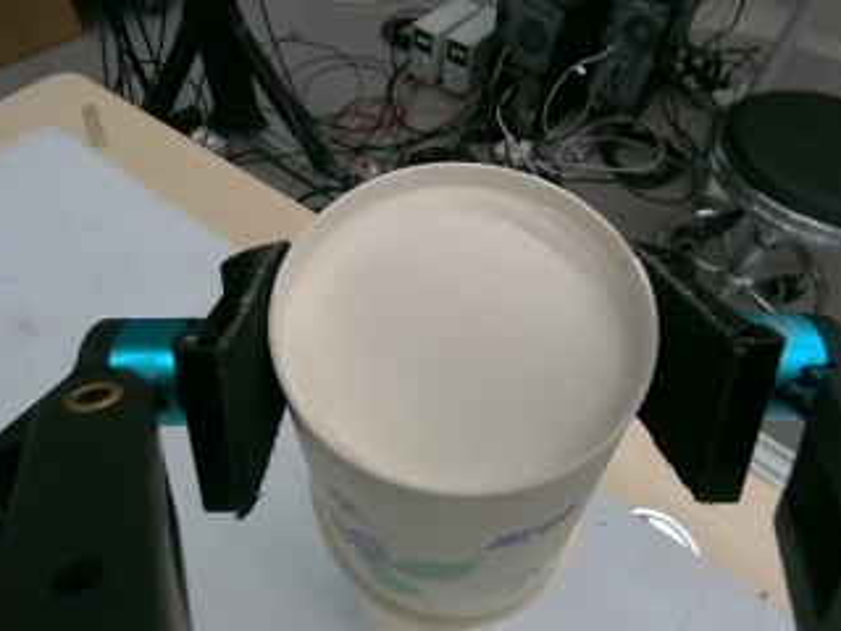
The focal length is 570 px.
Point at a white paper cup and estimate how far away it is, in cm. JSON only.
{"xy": [463, 327], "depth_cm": 8.9}
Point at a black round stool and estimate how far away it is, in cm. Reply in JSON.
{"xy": [826, 174], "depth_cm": 79.7}
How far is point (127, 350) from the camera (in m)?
0.083
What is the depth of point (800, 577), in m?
0.071
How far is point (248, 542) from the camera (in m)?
0.292
